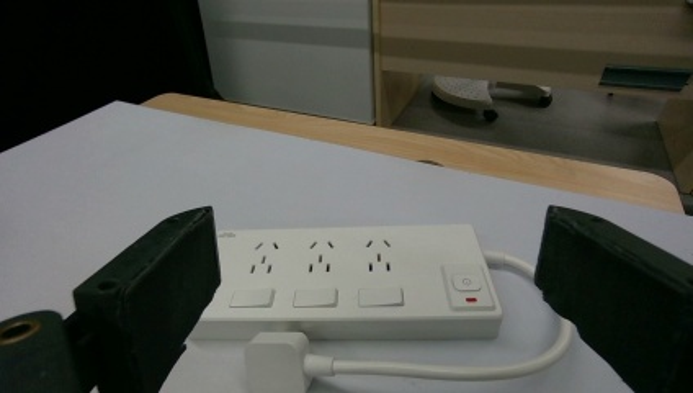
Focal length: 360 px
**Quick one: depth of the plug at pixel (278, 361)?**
Depth: 0.203 meters.

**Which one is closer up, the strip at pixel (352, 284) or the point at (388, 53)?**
That's the strip at pixel (352, 284).

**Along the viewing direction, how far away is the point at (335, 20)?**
About 1.426 meters from the camera.

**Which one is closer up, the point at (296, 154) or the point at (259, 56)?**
Looks like the point at (296, 154).

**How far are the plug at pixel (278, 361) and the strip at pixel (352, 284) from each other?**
Approximately 0.070 meters.

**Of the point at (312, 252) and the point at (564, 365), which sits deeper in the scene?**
The point at (312, 252), I'd say.

